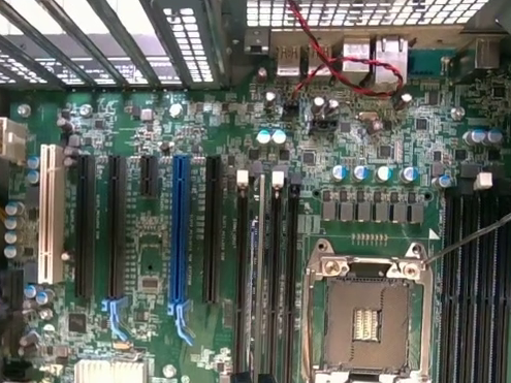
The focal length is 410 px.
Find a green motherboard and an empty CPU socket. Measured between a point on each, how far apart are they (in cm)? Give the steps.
Green motherboard: at (150, 134), depth: about 25.9 cm
Empty CPU socket: at (369, 326), depth: about 24.9 cm
Difference in the image plane: about 18.2 cm
Depth difference = 25.9 - 24.9 = 1.0 cm
Distance = sqrt(difference in the image plane^2 + depth difference^2) = sqrt(18.2^2 + 1.0^2) = 18.2 cm
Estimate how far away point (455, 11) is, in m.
0.196
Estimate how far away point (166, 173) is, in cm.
25.9
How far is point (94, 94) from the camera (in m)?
0.262
